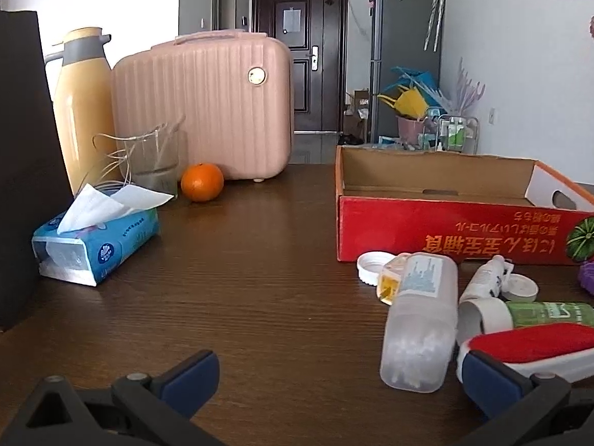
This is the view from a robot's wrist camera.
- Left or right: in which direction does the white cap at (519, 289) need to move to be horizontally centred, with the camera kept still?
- Left.
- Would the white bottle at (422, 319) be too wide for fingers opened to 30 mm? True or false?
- True.
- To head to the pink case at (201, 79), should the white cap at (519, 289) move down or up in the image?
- Up.
